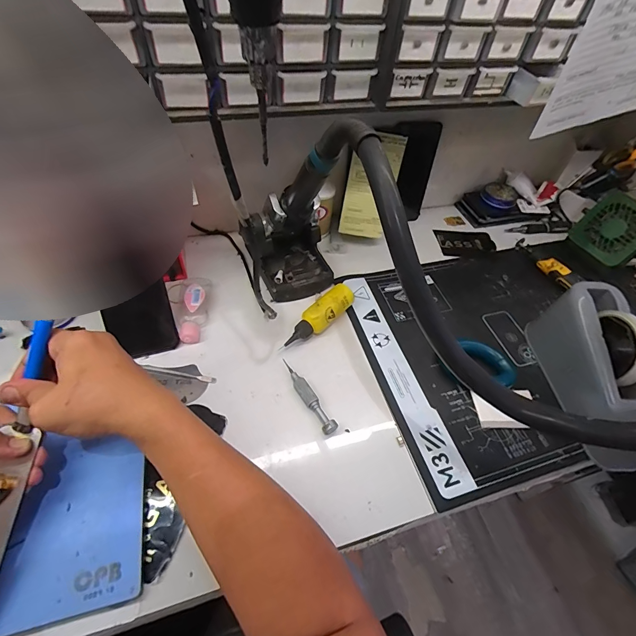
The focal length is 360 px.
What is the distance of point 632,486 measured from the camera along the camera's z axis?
1037mm

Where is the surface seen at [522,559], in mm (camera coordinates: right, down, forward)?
(577, 682, 1010)

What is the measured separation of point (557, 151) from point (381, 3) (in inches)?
20.78

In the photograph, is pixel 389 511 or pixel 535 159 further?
pixel 535 159

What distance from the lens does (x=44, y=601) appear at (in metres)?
0.30

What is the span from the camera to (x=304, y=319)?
0.47 meters

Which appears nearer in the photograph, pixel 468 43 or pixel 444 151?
pixel 468 43

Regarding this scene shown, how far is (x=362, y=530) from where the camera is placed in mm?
353

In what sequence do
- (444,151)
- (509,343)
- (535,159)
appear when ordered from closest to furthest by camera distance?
1. (509,343)
2. (444,151)
3. (535,159)

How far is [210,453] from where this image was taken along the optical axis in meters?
0.29

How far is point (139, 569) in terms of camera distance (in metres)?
0.31

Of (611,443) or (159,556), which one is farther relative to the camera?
(159,556)

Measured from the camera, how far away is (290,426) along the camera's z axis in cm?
40.9

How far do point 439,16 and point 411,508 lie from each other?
19.21 inches

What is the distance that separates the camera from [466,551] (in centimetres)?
100.7

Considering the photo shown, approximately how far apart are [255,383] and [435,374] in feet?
0.76

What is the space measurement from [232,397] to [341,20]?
401 millimetres

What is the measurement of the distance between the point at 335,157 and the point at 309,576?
35.2cm

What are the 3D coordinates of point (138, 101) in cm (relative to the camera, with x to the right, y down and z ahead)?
(-16.4, -19.7, 32.7)

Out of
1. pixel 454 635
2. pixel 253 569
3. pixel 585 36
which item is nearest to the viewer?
pixel 585 36

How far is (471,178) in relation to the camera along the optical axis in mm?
669

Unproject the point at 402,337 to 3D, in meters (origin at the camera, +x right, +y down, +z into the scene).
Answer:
(0.117, 0.027, 0.498)

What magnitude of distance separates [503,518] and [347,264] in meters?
0.96
